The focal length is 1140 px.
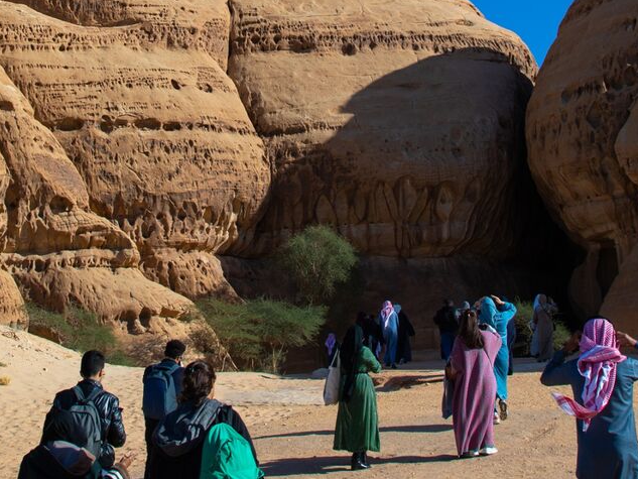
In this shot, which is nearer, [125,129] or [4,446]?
[4,446]

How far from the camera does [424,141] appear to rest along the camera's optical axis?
1085 inches

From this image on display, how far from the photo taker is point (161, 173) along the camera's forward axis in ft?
83.7

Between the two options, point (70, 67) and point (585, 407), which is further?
point (70, 67)

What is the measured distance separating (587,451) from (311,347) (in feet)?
70.8

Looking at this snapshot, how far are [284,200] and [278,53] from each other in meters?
3.92

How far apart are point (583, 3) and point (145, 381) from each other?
21.9m

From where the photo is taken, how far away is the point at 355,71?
28.8 m

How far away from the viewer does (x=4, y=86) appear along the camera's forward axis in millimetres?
23877

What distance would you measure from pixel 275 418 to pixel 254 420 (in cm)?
27

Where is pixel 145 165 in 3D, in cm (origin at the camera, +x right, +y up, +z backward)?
(-387, 164, -2543)

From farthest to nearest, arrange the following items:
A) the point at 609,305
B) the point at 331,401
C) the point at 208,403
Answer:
the point at 609,305, the point at 331,401, the point at 208,403

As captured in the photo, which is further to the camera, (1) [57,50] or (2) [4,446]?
(1) [57,50]

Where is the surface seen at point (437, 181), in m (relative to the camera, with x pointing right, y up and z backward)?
(2.86, 1.40, -27.48)

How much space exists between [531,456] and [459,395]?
0.83 metres

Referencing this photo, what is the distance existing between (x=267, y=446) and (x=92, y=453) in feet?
22.1

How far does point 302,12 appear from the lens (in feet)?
97.0

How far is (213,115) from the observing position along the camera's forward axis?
26.6 meters

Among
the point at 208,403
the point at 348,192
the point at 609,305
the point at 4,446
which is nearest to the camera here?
the point at 208,403

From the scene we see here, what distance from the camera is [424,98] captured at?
28222 millimetres

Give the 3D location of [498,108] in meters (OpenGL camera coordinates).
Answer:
(4.52, 3.30, -28.79)

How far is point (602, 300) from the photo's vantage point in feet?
91.9

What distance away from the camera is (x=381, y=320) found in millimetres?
21129
